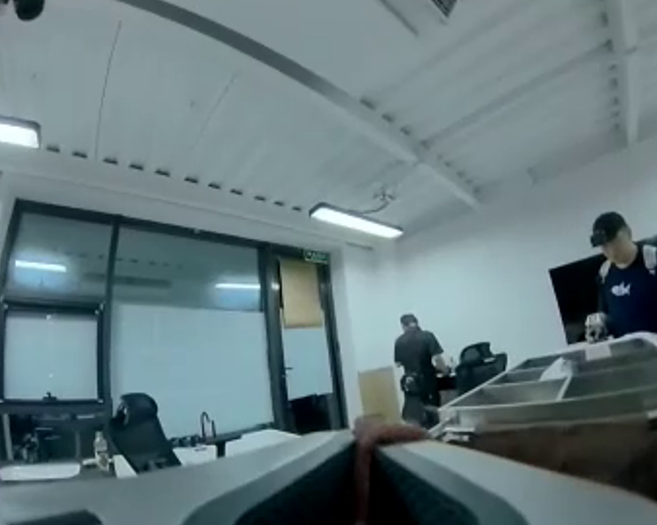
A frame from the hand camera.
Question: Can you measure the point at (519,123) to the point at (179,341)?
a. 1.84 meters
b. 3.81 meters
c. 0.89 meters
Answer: b

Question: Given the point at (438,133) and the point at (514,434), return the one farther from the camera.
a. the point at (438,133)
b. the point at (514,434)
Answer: a

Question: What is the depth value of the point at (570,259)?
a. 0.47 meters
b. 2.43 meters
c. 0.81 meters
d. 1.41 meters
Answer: b

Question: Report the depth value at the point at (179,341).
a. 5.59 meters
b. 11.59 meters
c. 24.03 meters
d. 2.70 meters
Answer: d

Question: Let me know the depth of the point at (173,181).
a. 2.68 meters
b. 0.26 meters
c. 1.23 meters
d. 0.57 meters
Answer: a

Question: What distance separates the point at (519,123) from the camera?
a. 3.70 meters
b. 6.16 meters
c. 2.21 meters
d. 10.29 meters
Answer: c

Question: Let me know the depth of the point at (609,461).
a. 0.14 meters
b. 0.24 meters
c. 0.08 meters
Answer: b

